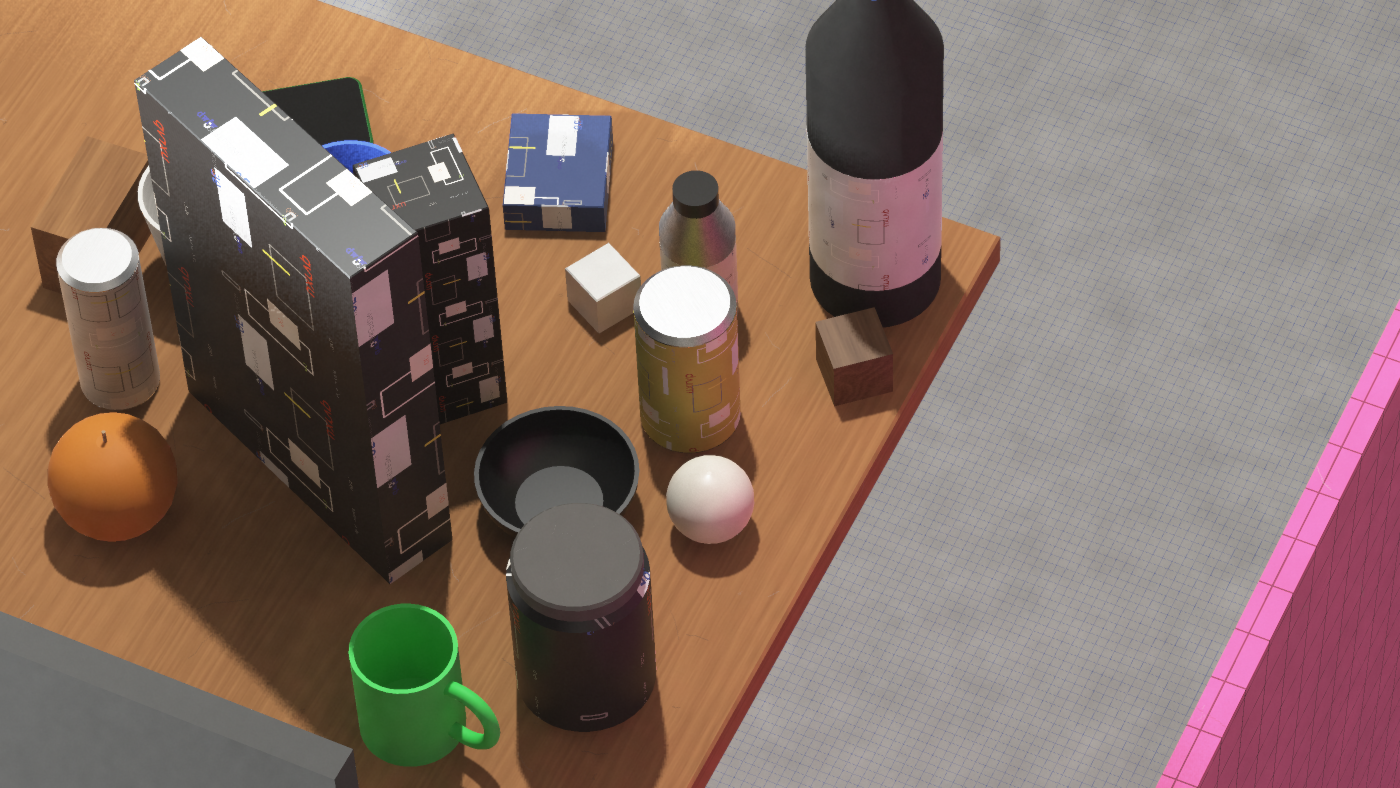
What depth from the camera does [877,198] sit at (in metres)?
3.39

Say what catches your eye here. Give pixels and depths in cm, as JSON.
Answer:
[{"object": "jar", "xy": [581, 617], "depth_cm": 320.7}, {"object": "box", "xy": [558, 172], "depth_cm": 354.9}]

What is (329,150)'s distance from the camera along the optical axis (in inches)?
136.15

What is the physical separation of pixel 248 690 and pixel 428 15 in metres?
1.62

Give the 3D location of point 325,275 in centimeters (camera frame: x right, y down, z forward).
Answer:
(-22.5, -7.1, 315.8)

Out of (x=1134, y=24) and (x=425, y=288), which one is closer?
(x=425, y=288)

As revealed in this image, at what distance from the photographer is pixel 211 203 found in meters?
3.24

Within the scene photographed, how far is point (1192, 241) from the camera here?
4670mm

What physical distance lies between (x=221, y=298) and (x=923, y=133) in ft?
1.50

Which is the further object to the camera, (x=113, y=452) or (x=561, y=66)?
(x=561, y=66)

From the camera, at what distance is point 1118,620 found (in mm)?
4426

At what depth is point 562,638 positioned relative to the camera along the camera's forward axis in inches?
126.79

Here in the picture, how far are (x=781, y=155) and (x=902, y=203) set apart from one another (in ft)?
4.43

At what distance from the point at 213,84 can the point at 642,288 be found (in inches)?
12.70

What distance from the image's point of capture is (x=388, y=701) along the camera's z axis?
3.24m

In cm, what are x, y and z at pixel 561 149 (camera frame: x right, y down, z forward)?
(-9.4, -16.6, 356.1)

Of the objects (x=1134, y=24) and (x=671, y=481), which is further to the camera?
(x=1134, y=24)

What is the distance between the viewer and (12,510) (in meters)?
3.42
